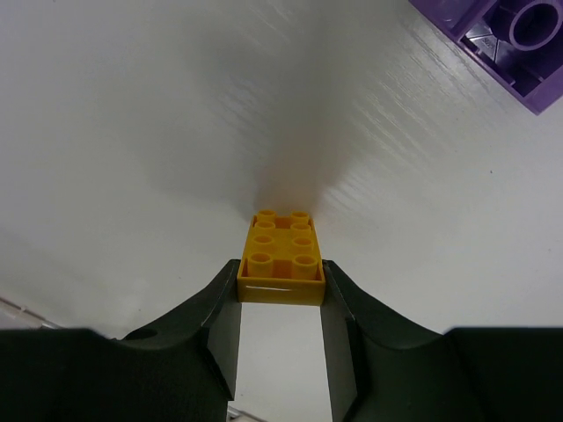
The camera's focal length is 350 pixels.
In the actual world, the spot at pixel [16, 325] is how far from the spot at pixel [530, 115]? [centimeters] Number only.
38.2
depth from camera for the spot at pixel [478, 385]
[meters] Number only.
0.035
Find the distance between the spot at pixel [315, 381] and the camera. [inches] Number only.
11.4
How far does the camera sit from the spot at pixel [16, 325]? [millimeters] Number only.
289
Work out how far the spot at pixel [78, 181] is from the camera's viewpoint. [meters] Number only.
0.186
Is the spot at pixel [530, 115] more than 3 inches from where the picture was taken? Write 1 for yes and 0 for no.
1
